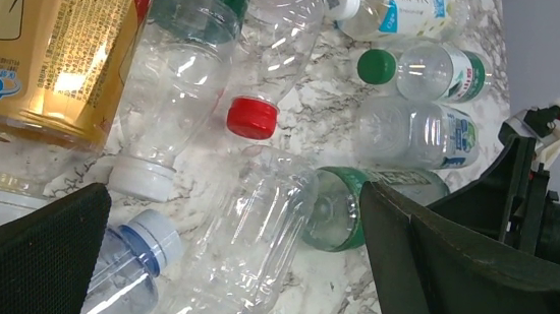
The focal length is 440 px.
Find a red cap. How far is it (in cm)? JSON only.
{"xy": [252, 118], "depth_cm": 28.0}
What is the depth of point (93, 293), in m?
0.198
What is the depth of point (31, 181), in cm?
19.6
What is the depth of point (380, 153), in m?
0.416
